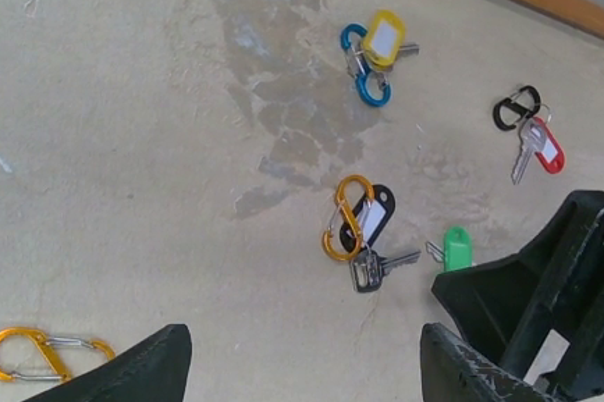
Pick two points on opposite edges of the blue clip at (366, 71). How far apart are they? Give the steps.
Real span ≈ 5.2 cm
Endpoints: (347, 25), (381, 106)
Span in pixels = √((381 − 347)² + (106 − 25)²) = 88 px
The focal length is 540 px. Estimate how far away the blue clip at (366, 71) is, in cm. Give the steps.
Distance from the camera = focal length × real span / span in pixels = 540 × 5.2 / 88 = 31.9 cm
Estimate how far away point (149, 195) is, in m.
0.260
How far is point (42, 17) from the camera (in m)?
0.243
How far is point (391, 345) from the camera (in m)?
0.323
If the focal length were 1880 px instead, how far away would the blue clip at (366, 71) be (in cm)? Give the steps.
Distance from the camera = focal length × real span / span in pixels = 1880 × 5.2 / 88 = 111.1 cm
